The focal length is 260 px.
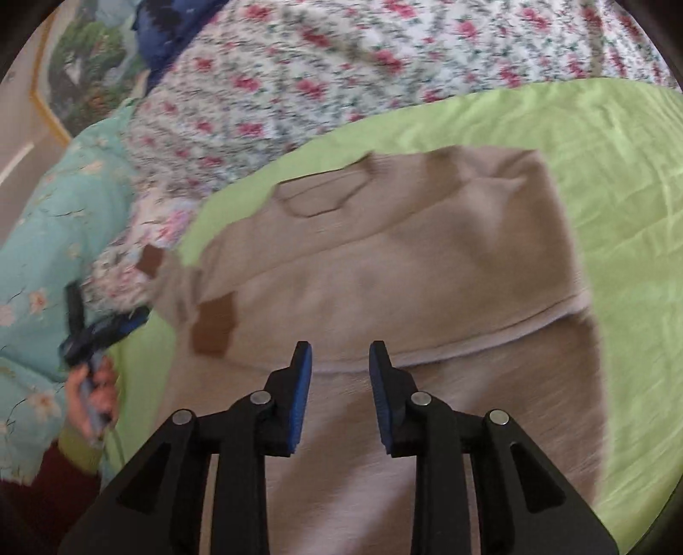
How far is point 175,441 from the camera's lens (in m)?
0.052

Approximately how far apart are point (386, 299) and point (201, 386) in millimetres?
214

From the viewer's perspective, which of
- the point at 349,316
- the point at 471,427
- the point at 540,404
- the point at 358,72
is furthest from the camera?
the point at 358,72

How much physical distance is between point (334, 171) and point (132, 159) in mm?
703

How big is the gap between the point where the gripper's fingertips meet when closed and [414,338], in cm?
8.7

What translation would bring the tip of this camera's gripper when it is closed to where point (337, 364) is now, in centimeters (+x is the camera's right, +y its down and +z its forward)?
(-0.3, 3.4, 8.6)

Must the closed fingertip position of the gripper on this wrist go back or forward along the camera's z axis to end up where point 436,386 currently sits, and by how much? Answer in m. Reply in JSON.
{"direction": "forward", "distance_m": 0.032}

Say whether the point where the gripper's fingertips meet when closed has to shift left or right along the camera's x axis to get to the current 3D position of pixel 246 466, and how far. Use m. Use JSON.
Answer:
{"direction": "left", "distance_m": 0.023}

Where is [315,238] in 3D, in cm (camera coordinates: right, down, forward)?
(-3.0, -5.6, 33.4)

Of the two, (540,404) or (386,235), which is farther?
(386,235)

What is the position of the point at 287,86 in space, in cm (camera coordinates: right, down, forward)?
(-9.5, -36.2, 38.4)

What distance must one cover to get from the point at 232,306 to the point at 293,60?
42.3 cm

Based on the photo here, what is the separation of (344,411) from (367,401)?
2.1 centimetres

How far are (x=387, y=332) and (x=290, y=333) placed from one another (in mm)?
98

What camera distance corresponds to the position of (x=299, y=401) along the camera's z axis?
79 millimetres

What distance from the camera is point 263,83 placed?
1.229 feet

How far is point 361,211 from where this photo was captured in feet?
1.039

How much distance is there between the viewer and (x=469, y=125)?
28.9cm

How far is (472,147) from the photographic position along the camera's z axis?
9.55 inches

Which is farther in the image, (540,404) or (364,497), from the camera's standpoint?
(364,497)

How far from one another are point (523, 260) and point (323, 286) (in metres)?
0.190

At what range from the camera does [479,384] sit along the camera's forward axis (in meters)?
0.145

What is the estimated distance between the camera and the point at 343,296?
0.254 meters

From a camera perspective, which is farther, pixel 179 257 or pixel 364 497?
pixel 179 257

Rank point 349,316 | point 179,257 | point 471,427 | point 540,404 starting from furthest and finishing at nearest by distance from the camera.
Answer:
1. point 179,257
2. point 349,316
3. point 540,404
4. point 471,427

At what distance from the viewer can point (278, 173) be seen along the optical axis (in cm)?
48.7

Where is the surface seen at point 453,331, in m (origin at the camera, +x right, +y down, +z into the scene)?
(0.084, 0.036, 0.176)
